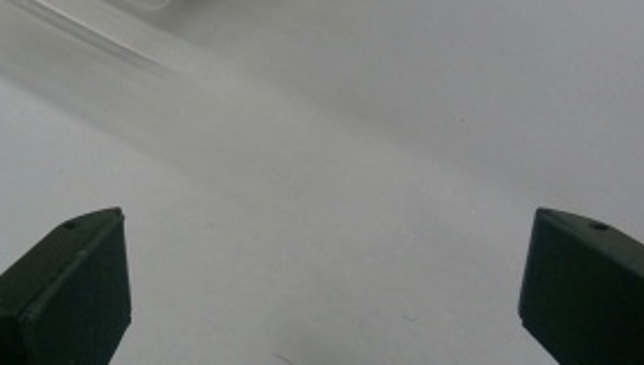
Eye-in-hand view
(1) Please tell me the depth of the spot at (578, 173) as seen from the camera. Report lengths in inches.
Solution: 7.8in.
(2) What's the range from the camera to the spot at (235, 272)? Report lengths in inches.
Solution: 6.2in.
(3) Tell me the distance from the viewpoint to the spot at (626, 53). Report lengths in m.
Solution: 0.239m.
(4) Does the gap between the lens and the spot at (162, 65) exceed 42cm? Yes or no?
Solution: No.
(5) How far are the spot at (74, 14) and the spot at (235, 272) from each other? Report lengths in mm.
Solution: 139mm.
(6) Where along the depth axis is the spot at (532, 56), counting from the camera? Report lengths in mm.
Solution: 231mm.
